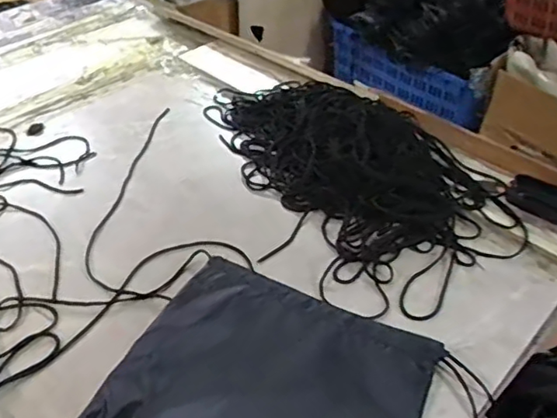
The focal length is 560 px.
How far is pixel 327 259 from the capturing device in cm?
66.5

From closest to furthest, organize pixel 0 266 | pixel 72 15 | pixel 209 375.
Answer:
pixel 209 375 < pixel 0 266 < pixel 72 15

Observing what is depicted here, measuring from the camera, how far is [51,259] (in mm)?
673

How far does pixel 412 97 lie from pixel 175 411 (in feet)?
5.031

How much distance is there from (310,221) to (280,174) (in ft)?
0.327

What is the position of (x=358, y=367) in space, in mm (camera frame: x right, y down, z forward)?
(80, 159, 562)

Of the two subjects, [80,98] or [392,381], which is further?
[80,98]

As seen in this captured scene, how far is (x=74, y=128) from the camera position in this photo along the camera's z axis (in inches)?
34.44

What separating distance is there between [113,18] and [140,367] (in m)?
0.835

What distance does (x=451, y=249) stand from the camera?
2.247 ft

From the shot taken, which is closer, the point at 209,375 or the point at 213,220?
the point at 209,375

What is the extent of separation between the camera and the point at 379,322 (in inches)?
23.56

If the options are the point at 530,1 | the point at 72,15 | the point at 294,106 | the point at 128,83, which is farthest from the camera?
the point at 530,1

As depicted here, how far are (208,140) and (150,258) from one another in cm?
25.5

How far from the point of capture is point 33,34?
1108 mm

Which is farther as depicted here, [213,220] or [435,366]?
[213,220]

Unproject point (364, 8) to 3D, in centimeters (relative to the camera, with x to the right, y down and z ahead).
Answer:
(27.3, -63.2, 177.7)

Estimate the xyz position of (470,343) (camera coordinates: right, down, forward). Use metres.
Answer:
(0.198, 0.139, 0.581)

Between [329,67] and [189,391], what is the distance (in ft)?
5.663

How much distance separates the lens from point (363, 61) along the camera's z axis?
6.314 feet

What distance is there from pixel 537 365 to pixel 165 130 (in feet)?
2.114

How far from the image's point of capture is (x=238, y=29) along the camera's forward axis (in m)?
1.949

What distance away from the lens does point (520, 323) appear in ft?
1.968
